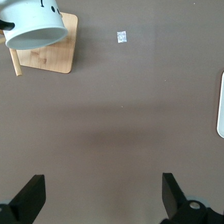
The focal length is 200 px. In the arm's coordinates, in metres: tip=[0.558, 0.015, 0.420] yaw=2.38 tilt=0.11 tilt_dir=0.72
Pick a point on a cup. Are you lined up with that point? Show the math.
Cup: pixel (28, 14)
Spot straight below the gripper: (115, 95)
Gap right in the image ≈ -0.111 m
Gap up in the image ≈ 0.162 m
Image right, in the arm's axes = (cos(yaw), sin(yaw)) = (cos(2.38), sin(2.38)) = (-0.724, 0.690)
Image up, in the arm's axes = (-sin(yaw), cos(yaw)) = (-0.690, -0.724)
Move = gap right × image right + gap up × image up = -0.111 × (-0.724, 0.690) + 0.162 × (-0.690, -0.724) = (-0.031, -0.194) m
Target = tip + move = (0.558, 0.015) + (-0.031, -0.194) = (0.527, -0.179) m
Distance to move = √((-0.031)² + (-0.194)²) = 0.196 m
Lined up (within 0.02 m)? 0.196 ≥ 0.02, so no
